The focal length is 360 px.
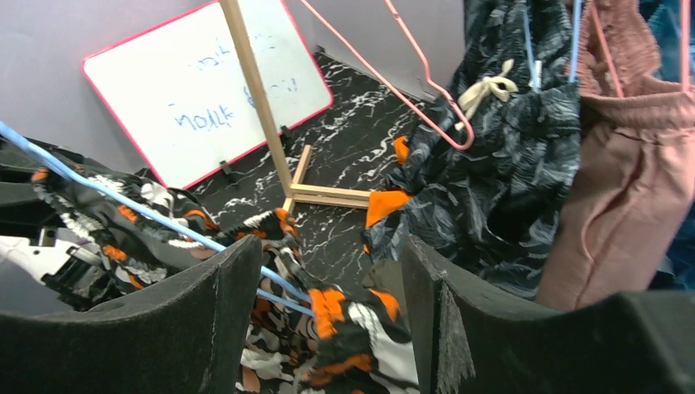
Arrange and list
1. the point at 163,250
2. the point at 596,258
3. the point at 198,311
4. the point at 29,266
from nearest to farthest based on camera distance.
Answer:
the point at 198,311
the point at 163,250
the point at 596,258
the point at 29,266

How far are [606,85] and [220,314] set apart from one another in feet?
1.480

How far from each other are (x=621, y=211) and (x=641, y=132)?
0.070 metres

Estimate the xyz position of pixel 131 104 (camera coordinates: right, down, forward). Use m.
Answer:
(-0.424, -0.188, 0.689)

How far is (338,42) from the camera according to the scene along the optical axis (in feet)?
3.253

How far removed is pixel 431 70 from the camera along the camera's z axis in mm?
842

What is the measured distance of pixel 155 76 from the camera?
69.8 cm

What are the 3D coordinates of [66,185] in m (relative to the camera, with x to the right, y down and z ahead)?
(-0.174, -0.009, 0.217)

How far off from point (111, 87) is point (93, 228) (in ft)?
1.950

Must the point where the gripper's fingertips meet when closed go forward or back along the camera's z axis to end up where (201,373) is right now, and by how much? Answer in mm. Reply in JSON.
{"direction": "back", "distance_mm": 64}

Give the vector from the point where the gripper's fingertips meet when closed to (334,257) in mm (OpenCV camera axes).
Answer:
(-17, 86, 502)

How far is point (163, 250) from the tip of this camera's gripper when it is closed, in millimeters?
125

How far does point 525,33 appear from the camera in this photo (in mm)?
422

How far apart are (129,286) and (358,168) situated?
1.847 feet

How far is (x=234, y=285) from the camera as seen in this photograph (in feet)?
0.366

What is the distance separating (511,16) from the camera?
1.428 ft

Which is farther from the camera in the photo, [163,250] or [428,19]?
[428,19]

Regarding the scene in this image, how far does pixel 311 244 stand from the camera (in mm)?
670

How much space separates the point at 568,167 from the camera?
0.944ft

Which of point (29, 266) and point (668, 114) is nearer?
point (668, 114)

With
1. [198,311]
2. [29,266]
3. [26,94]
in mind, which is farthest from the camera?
[26,94]

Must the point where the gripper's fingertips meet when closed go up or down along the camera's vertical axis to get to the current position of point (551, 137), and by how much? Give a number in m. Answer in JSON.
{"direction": "up", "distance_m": 0.072}

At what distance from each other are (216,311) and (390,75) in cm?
92.6

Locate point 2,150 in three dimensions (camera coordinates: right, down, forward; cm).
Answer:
(-21.8, -3.2, 22.2)

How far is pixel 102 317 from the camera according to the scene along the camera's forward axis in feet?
0.207

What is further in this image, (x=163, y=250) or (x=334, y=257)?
(x=334, y=257)

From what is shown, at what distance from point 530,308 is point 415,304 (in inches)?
2.11
